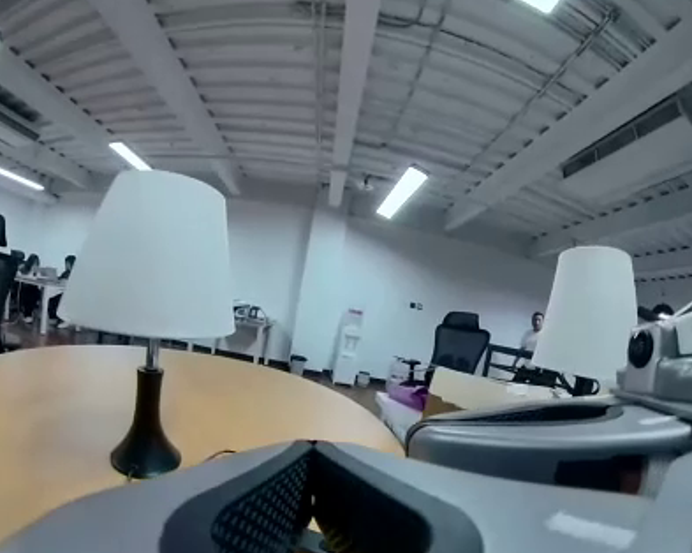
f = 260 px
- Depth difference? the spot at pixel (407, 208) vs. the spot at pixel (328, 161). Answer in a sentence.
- The spot at pixel (407, 208) is farther from the camera than the spot at pixel (328, 161) by 0.89 meters.
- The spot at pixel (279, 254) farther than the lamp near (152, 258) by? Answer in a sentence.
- Measured from the camera, the spot at pixel (279, 254) sits behind the lamp near (152, 258) by 3.97 meters.
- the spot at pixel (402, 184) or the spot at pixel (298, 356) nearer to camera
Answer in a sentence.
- The nearer to the camera, of the spot at pixel (402, 184) and the spot at pixel (298, 356), is the spot at pixel (402, 184).
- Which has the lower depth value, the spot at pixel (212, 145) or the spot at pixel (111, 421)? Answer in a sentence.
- Looking at the spot at pixel (212, 145) and the spot at pixel (111, 421), the camera sits closer to the spot at pixel (111, 421).
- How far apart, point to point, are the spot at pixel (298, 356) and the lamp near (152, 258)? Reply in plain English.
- Straight-line distance, the spot at pixel (298, 356) to the lamp near (152, 258): 3.85 meters.
